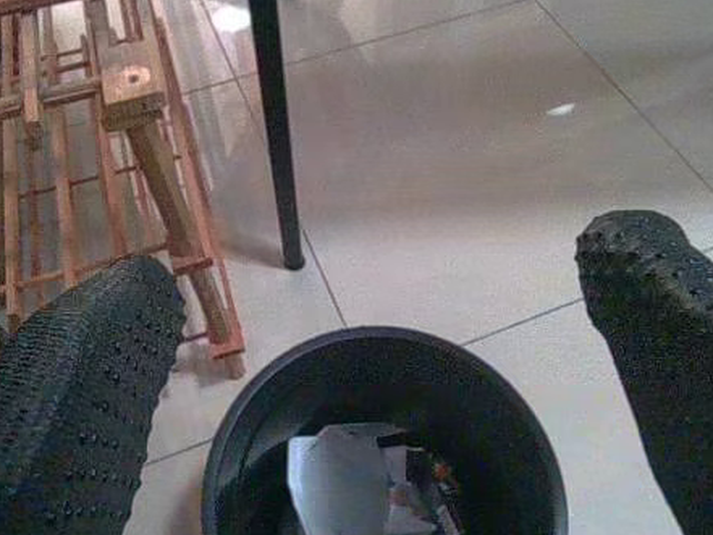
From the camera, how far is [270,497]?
56.9cm

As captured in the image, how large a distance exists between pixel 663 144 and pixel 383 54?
0.414m

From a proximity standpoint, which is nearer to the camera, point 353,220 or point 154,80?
point 154,80

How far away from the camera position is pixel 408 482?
1.929ft

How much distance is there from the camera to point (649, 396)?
8.6 cm

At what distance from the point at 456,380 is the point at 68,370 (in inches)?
18.32

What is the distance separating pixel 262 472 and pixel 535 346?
35.2 cm

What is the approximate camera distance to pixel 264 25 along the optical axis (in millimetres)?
491

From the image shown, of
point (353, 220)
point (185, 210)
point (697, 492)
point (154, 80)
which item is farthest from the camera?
point (353, 220)

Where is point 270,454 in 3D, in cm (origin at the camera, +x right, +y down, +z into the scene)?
(-7.4, 15.9, 56.5)

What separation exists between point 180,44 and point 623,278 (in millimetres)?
1010

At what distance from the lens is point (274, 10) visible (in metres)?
0.481

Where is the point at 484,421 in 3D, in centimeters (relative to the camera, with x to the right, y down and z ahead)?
(9.8, 11.9, 52.1)

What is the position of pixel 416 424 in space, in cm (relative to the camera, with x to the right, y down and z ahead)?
(5.1, 13.8, 59.1)

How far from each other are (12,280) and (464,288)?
1.613 ft

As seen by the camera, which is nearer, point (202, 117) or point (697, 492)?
point (697, 492)

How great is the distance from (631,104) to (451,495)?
63.2 centimetres

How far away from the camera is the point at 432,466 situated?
592 millimetres

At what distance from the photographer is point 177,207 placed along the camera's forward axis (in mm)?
454

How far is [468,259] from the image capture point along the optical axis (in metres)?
0.806

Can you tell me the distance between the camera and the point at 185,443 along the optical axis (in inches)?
27.01

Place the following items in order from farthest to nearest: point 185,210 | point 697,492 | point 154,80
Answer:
point 185,210
point 154,80
point 697,492
